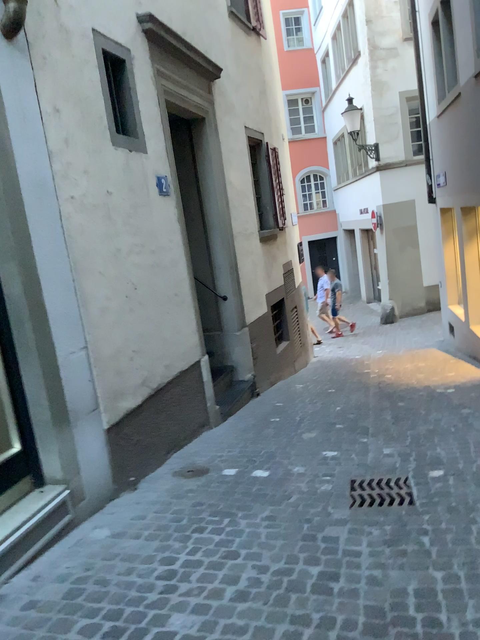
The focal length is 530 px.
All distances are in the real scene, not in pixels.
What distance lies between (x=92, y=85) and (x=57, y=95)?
0.48 meters

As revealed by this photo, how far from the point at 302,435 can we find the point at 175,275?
1.75m

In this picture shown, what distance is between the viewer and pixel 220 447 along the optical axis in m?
4.28

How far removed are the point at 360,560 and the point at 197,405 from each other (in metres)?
2.48

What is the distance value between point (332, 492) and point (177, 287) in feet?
7.15

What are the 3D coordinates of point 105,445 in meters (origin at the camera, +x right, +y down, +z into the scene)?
(-0.86, 0.84, 3.40)

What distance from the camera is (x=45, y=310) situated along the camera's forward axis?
2.86m

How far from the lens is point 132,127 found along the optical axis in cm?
409

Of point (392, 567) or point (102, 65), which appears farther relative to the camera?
point (102, 65)

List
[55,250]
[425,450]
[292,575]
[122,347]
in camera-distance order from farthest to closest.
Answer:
1. [425,450]
2. [122,347]
3. [55,250]
4. [292,575]

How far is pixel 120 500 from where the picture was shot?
3266mm

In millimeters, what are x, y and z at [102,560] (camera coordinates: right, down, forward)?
(-657, 1190, 2561)

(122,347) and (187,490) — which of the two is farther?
(122,347)

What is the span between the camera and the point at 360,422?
15.7 feet

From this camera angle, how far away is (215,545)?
8.72 ft

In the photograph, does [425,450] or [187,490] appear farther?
[425,450]

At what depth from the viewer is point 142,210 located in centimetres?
406

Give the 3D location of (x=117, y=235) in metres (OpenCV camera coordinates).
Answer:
(-0.84, -0.54, 3.69)

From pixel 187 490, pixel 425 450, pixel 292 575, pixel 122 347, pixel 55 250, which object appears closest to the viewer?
pixel 292 575

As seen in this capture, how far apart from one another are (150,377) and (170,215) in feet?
4.70

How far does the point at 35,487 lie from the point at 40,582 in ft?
1.96

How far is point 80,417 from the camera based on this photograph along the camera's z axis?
310cm

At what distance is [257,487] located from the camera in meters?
3.41
